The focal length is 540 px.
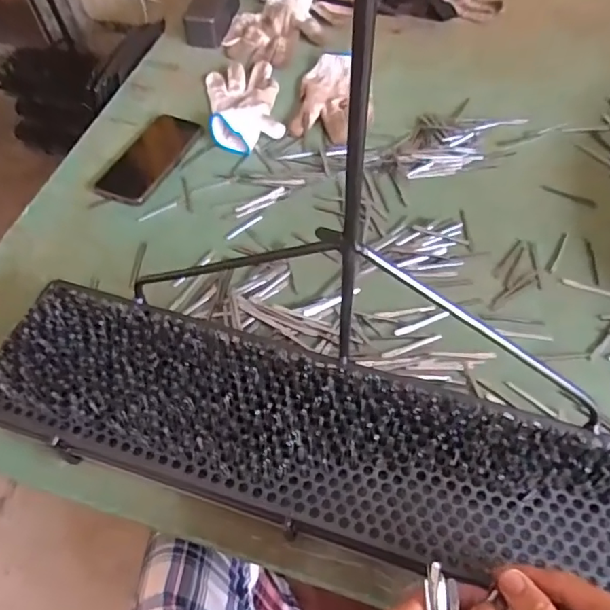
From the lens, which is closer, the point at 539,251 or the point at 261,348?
the point at 261,348

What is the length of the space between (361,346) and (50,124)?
4.668 ft

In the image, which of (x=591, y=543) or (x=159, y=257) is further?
(x=159, y=257)

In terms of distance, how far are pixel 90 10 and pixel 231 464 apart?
1.398 meters

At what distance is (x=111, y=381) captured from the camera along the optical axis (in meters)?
0.470

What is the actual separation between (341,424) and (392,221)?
31.1cm

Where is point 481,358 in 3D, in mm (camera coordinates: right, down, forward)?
(180, 54, 553)

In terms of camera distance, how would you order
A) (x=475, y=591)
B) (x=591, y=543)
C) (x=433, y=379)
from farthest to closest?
(x=433, y=379)
(x=591, y=543)
(x=475, y=591)

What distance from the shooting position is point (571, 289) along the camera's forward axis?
0.600 meters

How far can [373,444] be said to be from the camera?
43.8cm

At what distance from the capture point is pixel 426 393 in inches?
18.15

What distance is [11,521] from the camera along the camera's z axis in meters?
1.080

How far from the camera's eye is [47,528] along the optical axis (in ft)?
3.566

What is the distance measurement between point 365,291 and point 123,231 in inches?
12.20

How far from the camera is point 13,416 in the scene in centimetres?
48.0

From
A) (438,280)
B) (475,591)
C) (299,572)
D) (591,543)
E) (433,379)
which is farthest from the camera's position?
(438,280)

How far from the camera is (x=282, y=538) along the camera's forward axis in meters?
0.459

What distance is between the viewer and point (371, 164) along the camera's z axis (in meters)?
0.720

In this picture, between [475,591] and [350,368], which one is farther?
[350,368]

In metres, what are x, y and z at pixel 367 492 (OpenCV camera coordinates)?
(0.049, 0.146, 0.425)

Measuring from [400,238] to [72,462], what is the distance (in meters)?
0.424

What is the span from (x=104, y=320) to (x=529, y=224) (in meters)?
0.494

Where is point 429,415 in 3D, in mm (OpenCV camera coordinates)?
(102, 90, 446)
